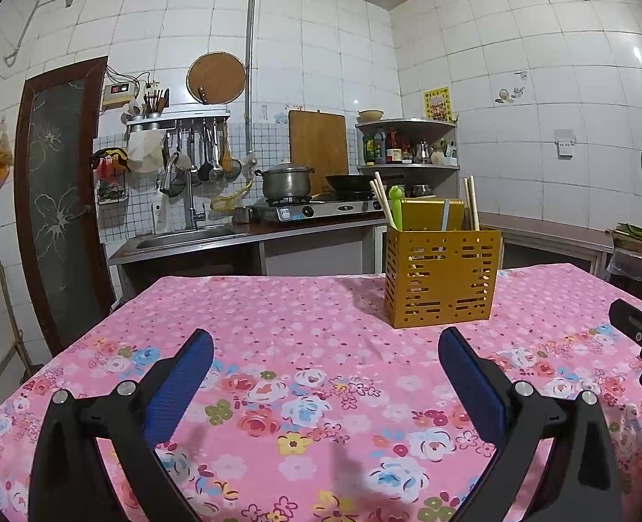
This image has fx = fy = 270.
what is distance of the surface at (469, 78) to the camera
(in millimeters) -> 1429 mm.
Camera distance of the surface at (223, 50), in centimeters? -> 126 cm.
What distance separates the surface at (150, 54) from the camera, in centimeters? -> 103 cm.
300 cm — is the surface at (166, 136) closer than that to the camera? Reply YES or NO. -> YES.
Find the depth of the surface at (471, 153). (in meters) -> 1.62 m.
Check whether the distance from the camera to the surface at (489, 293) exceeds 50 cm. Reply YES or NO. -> NO.
